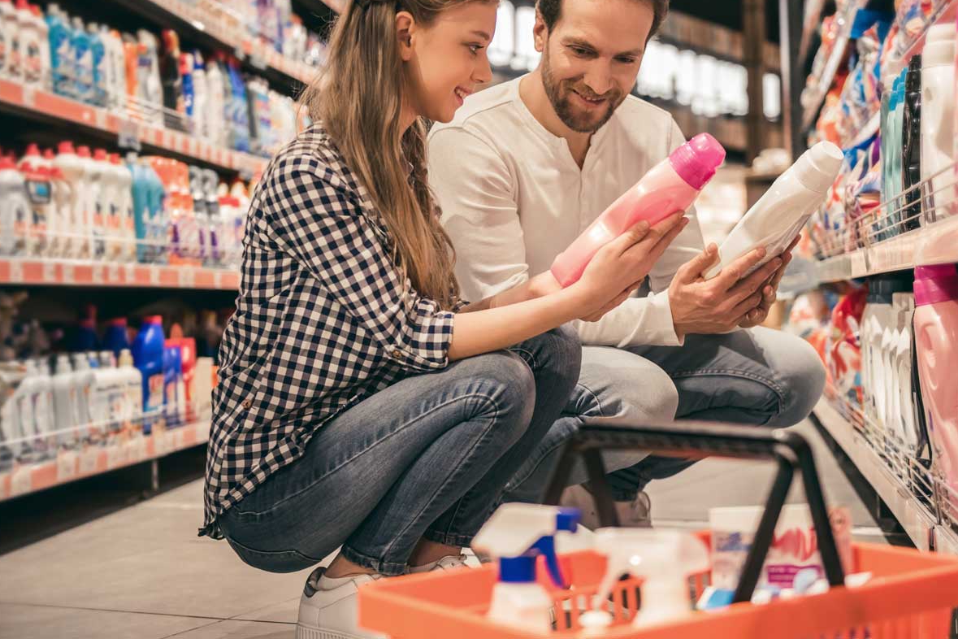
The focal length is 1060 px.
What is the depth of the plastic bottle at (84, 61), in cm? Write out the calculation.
Endpoints: (80, 21), (84, 101)
Actual size ≈ 23.0 cm
Size in pixels = √((84 - 80)² + (101 - 21)²) = 80 px
Distance = focal length · actual size / size in pixels = 1060 · 23.0 / 80 = 304.8 cm
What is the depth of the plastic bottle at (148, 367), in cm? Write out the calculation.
Endpoints: (148, 316), (148, 433)
Actual size ≈ 36.9 cm
Size in pixels = 433 - 316 = 117 px
Distance = focal length · actual size / size in pixels = 1060 · 36.9 / 117 = 334.3 cm
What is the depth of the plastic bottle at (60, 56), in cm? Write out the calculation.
Endpoints: (55, 5), (64, 96)
Actual size ≈ 25.2 cm
Size in pixels = √((64 - 55)² + (96 - 5)²) = 91 px
Distance = focal length · actual size / size in pixels = 1060 · 25.2 / 91 = 293.5 cm
